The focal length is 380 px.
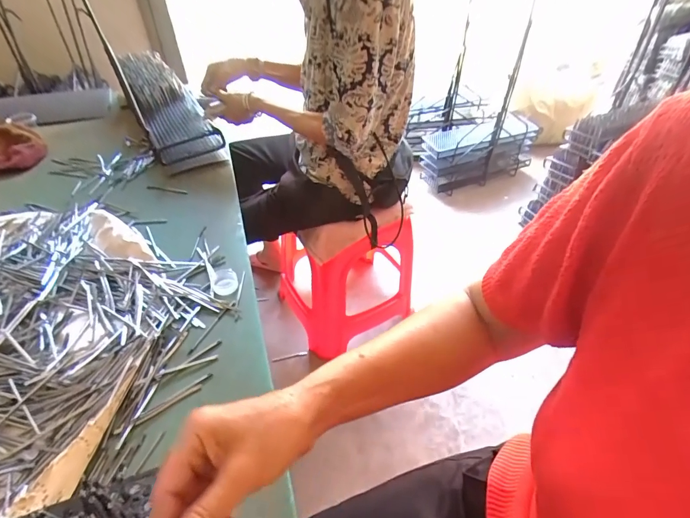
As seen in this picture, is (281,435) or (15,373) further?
(15,373)

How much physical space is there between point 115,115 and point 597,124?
166.1 cm

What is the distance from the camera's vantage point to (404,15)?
0.648 meters

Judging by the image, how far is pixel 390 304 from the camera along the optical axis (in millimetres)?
1218

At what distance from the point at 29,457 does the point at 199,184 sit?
23.62 inches

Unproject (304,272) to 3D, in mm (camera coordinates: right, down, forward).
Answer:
(-157, 52, 1461)

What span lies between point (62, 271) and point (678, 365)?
0.750m

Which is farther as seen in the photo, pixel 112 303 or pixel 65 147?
pixel 65 147

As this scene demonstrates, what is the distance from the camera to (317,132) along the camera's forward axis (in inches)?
30.89

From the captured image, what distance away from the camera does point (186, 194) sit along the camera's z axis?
838mm

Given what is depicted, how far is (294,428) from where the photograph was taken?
0.260 meters

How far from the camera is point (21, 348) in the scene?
0.499 m

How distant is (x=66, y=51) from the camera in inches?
61.18

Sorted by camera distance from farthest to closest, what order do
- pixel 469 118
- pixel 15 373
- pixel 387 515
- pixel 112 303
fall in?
pixel 469 118 > pixel 112 303 > pixel 15 373 > pixel 387 515

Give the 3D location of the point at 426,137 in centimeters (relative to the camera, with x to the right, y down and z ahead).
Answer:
(41.0, -61.5, 189.7)

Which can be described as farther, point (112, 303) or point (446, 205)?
point (446, 205)

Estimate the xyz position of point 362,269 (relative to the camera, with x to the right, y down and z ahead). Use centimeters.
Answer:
(6.9, 4.2, 150.6)

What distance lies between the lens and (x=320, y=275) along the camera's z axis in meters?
1.019

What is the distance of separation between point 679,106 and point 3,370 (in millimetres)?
710

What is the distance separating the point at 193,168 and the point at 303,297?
0.670 metres

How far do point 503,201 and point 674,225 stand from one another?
2.055 meters

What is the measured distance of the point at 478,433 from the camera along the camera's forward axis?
106.4 centimetres

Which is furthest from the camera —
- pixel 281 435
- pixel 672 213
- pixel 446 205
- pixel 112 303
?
pixel 446 205
